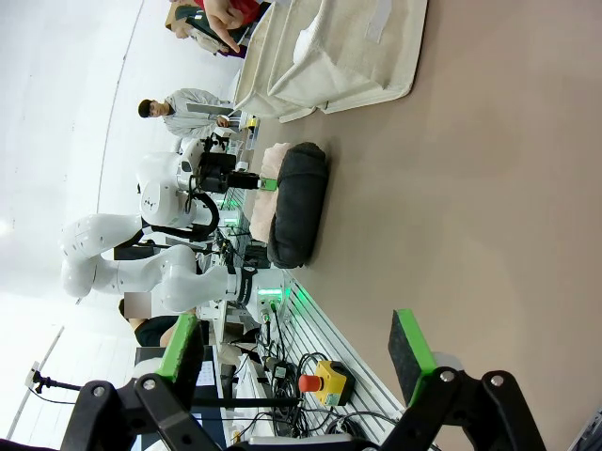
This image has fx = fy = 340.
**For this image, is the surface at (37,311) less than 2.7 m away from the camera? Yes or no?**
no

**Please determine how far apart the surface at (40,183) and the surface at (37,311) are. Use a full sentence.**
The real-world distance between the surface at (40,183) and the surface at (37,311) is approximately 1.83 m.

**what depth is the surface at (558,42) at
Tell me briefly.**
The depth of the surface at (558,42) is 0.18 m.

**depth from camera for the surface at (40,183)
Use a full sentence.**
Judging by eye, the surface at (40,183) is 3.85 m from the camera.

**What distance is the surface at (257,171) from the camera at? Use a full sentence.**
The photo places the surface at (257,171) at a depth of 1.13 m.

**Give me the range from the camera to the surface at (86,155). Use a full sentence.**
The surface at (86,155) appears at a camera distance of 4.08 m.

